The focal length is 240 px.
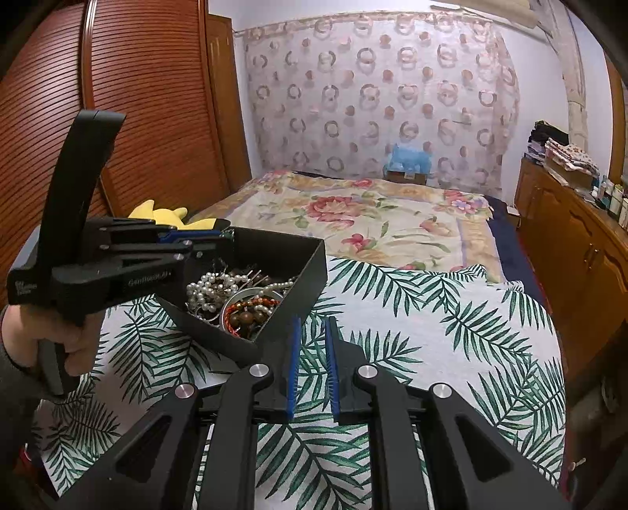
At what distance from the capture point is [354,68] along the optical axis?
55.91 inches

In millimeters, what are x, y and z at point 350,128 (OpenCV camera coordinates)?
(307, -1126, 1752)

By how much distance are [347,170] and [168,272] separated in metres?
2.086

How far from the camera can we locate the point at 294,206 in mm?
1144

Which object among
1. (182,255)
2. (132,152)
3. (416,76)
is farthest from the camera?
(416,76)

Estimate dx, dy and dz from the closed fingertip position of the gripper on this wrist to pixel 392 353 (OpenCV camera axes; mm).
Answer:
(68, 41, 64)

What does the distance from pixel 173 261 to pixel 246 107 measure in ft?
7.924

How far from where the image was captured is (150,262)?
0.362 feet

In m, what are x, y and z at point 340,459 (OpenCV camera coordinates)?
(0.019, 0.137, 0.128)

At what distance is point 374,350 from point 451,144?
1.939 meters

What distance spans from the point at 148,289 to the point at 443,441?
0.143 m

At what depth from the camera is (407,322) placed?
21.6 centimetres

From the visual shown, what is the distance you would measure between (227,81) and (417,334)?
2384mm

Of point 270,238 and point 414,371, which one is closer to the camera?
point 414,371

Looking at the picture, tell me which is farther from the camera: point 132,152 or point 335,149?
point 335,149

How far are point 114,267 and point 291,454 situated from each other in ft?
0.543

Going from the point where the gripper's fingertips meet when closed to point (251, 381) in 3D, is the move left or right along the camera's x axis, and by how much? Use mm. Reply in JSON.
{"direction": "left", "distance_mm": 22}

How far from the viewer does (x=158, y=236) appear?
6.51 inches

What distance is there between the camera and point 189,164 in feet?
3.446

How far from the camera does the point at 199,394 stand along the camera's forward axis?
65mm

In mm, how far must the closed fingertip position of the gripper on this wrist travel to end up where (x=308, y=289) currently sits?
93

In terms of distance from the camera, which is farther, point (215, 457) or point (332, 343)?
point (332, 343)

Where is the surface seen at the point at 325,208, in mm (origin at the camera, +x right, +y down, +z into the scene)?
(60, -259, 1097)

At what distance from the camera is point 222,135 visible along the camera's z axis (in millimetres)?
1204

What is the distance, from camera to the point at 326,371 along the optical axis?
18.8 cm

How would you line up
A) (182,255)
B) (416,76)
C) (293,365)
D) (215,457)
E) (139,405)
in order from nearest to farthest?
(215,457) → (293,365) → (182,255) → (139,405) → (416,76)

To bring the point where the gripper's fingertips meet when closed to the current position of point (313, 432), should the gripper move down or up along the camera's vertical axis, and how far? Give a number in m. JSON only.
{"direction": "down", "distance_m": 0.088}
